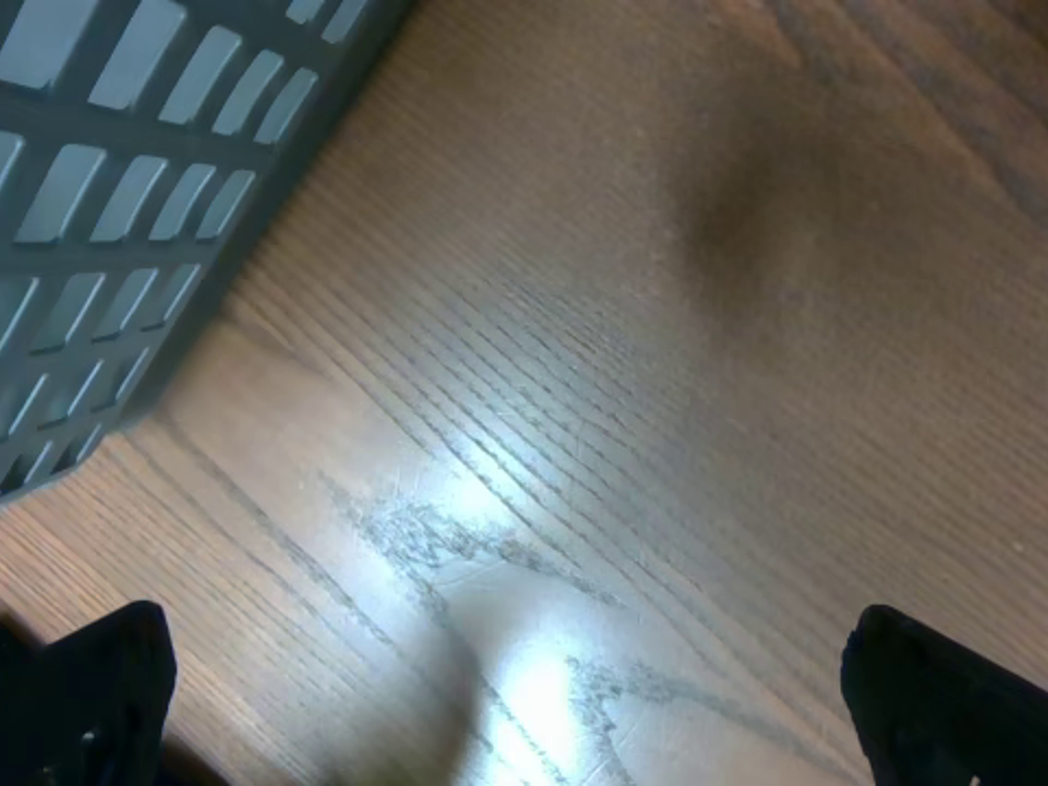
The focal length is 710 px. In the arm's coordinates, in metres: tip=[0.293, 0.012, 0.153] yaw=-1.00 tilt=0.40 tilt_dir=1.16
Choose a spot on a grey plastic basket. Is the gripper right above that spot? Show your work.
Grey plastic basket: at (57, 145)
Going straight down, the gripper lands at: (606, 431)
Error right in the picture ≈ -0.104 m
Error up in the picture ≈ 0.077 m
Picture right, in the arm's axes = (cos(yaw), sin(yaw)) = (cos(-1.00), sin(-1.00)) = (0.540, -0.841)
Picture up, in the arm's axes = (-sin(yaw), cos(yaw)) = (0.841, 0.540)
Move = error right · picture right + error up · picture up = -0.104 · (0.540, -0.841) + 0.077 · (0.841, 0.540) = (0.009, 0.129) m
New position = tip + move = (0.293, 0.012) + (0.009, 0.129) = (0.302, 0.141) m
Length of the move = √(0.009² + 0.129²) = 0.129 m
Lined up (within 0.02 m)? 0.129 ≥ 0.02, so no
